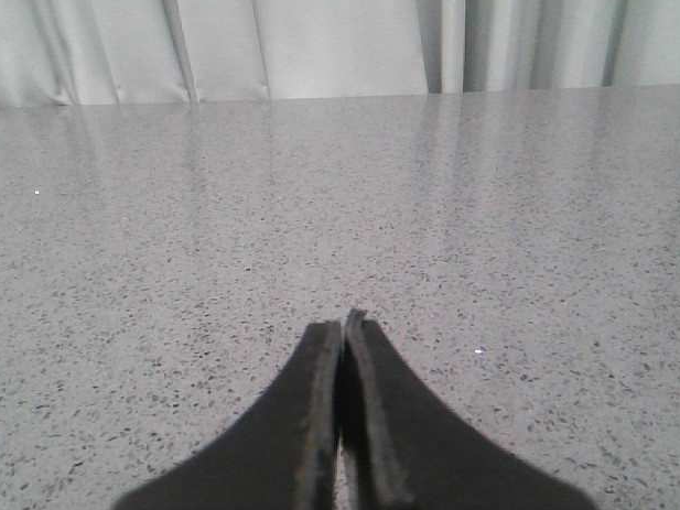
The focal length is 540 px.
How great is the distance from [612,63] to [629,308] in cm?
53.6

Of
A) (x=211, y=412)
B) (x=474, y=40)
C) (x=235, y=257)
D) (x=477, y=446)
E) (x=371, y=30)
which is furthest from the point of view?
(x=474, y=40)

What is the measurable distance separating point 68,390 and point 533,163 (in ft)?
1.162

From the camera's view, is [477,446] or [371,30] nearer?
[477,446]

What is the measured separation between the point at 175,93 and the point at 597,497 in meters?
0.605

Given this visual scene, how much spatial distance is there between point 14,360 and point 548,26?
2.156ft

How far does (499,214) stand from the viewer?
1.131 feet

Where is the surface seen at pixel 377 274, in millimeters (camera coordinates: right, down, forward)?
(20, 10, 284)

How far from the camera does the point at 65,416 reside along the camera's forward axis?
0.204 m

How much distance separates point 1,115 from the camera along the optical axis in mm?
618

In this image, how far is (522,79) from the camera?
67.4cm

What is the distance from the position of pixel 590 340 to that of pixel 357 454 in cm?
17.8

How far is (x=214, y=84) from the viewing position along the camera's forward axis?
24.91 inches

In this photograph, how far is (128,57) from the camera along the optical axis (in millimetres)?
615

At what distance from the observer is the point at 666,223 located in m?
0.326

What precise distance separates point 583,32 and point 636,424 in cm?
57.6

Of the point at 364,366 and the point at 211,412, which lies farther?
the point at 211,412

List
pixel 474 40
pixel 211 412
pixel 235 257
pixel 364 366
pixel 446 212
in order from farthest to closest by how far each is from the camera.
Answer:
pixel 474 40, pixel 446 212, pixel 235 257, pixel 211 412, pixel 364 366

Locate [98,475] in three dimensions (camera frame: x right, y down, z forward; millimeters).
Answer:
(-79, 72, 181)

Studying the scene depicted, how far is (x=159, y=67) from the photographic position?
0.622 m

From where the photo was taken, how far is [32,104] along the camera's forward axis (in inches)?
25.29

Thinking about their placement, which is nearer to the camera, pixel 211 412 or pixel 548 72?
pixel 211 412

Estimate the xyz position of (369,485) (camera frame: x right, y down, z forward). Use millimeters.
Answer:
(4, 30, 72)
